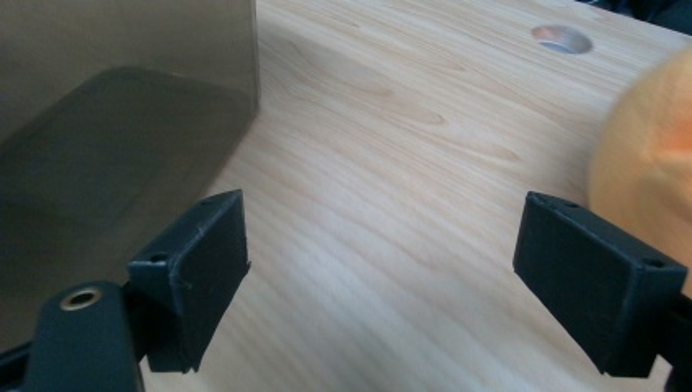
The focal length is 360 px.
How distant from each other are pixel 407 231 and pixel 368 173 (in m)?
0.041

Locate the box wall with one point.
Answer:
[123,123]

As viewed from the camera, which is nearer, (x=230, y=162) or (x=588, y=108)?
(x=230, y=162)

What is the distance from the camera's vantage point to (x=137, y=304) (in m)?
0.065

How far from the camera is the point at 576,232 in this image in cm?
7.8

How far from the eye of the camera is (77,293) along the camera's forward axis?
6.2 centimetres

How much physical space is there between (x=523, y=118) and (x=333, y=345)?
7.44 inches

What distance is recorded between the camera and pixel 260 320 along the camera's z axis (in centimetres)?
14.6

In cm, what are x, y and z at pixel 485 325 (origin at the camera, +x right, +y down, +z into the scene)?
(5.9, 5.5, 14.9)

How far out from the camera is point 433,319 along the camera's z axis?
0.150m

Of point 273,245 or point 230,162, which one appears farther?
point 230,162

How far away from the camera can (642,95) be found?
0.138 metres

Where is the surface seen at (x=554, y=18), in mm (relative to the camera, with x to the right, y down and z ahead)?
(193, -163, 325)

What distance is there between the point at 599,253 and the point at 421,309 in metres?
0.091

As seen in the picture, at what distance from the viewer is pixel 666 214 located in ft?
0.365

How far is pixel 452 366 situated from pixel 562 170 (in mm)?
135

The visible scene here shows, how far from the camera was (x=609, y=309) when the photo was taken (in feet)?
0.226

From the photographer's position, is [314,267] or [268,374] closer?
[268,374]
